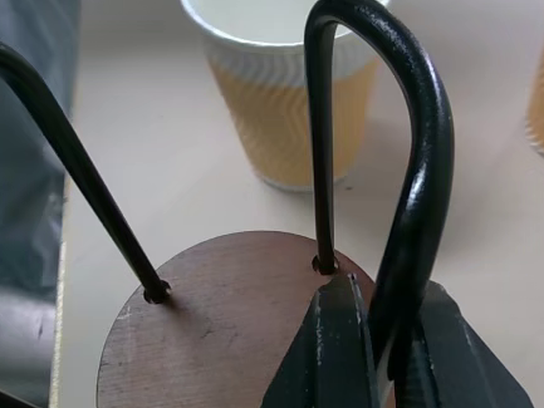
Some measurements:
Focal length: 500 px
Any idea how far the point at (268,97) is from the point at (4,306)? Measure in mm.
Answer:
roughly 261 mm
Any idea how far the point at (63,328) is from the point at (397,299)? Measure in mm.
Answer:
roughly 155 mm
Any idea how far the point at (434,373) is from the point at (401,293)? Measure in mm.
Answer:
roughly 12 mm
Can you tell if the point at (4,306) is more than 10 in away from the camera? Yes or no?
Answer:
Yes
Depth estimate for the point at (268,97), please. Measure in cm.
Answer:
Roughly 18.3 cm.
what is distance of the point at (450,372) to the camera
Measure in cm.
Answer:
Estimated at 6.2 cm.
